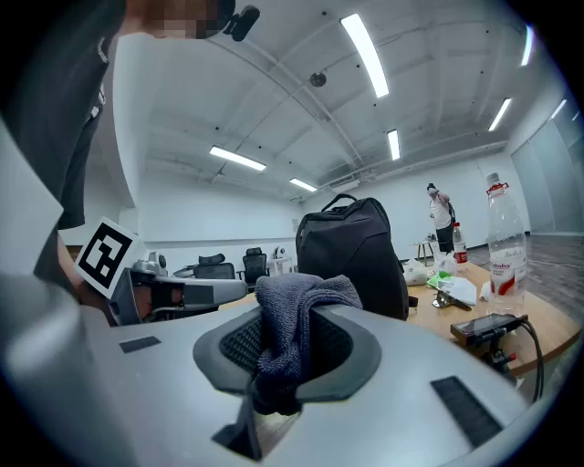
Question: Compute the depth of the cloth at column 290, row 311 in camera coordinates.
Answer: From the viewpoint of this photo, the cloth at column 290, row 311 is 0.085 meters away.

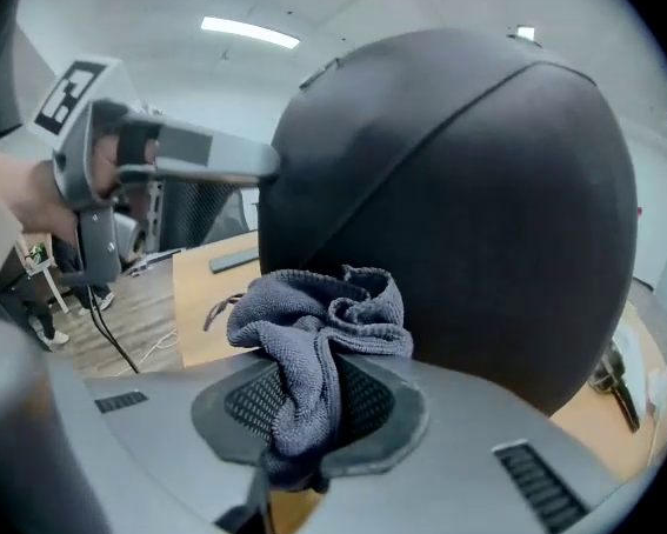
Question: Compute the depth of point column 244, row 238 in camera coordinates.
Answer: From the viewpoint of this photo, point column 244, row 238 is 0.582 meters away.

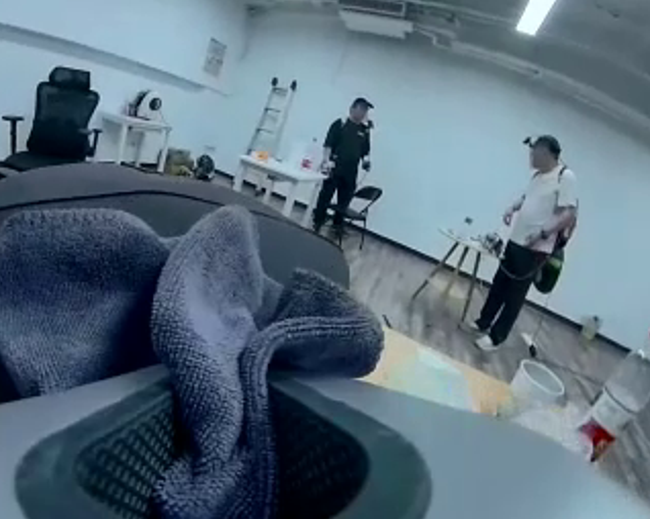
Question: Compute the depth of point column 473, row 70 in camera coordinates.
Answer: From the viewpoint of this photo, point column 473, row 70 is 3.748 meters away.

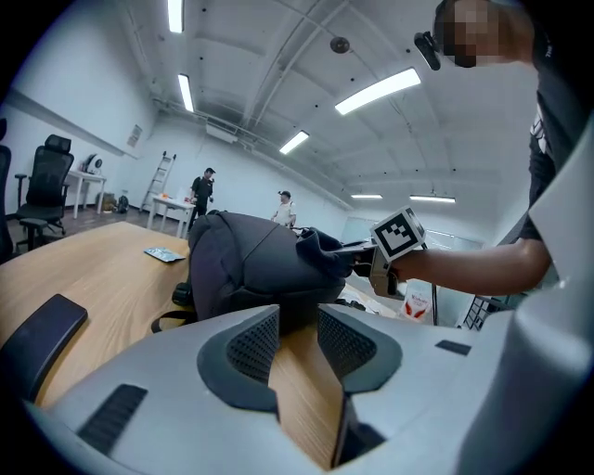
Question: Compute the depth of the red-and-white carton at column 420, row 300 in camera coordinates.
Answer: From the viewpoint of this photo, the red-and-white carton at column 420, row 300 is 0.355 meters away.

